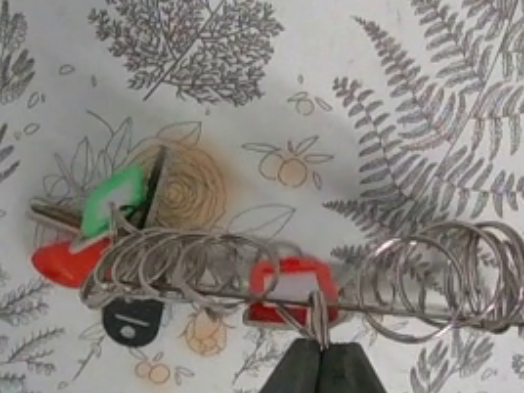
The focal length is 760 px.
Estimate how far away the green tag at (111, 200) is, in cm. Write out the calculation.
True span ~ 2.8 cm
Edge pixels: (83, 223), (144, 174)
Span in the image = sqrt((144 - 83)**2 + (223 - 174)**2) = 78 px
Distance from the camera = focal length * true span / span in the image = 760 * 2.8 / 78 = 27.3 cm
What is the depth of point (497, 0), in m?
0.263
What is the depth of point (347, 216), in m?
0.286
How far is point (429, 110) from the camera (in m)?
0.275
